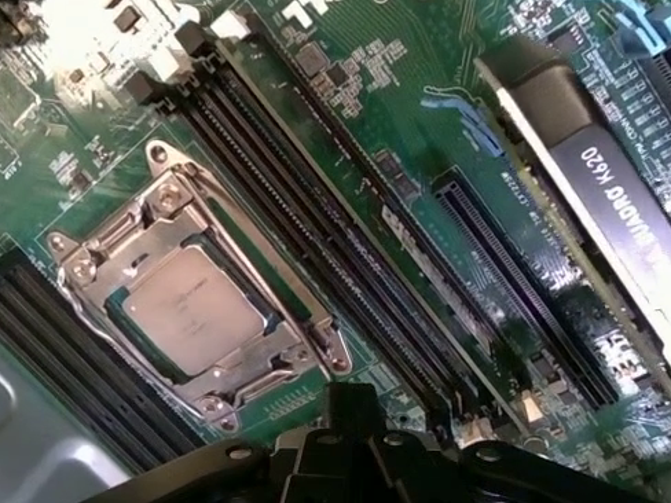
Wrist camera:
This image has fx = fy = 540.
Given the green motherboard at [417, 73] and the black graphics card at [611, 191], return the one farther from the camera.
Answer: The green motherboard
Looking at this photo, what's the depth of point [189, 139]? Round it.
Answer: 17 centimeters
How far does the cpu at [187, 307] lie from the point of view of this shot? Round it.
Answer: 18 centimeters
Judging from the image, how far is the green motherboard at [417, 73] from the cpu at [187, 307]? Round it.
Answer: 11 centimeters
